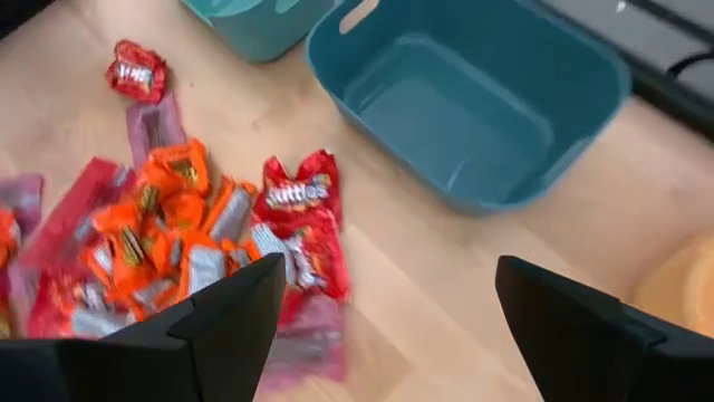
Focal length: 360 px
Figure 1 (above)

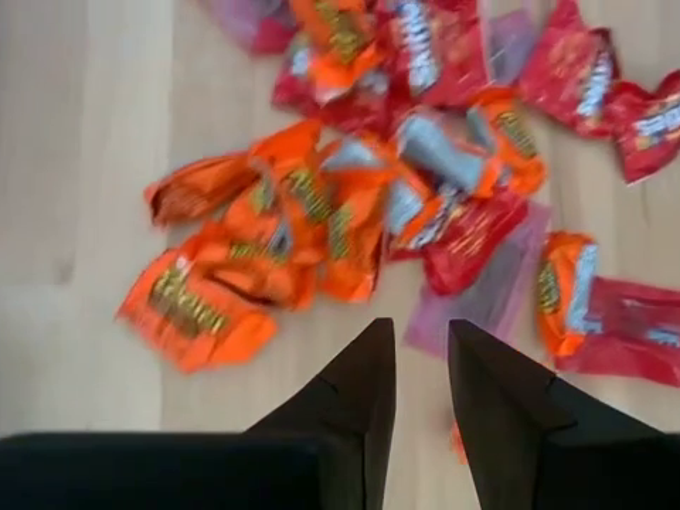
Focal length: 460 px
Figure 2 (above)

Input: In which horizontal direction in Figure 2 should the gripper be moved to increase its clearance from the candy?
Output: left
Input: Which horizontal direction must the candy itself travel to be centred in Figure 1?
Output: right
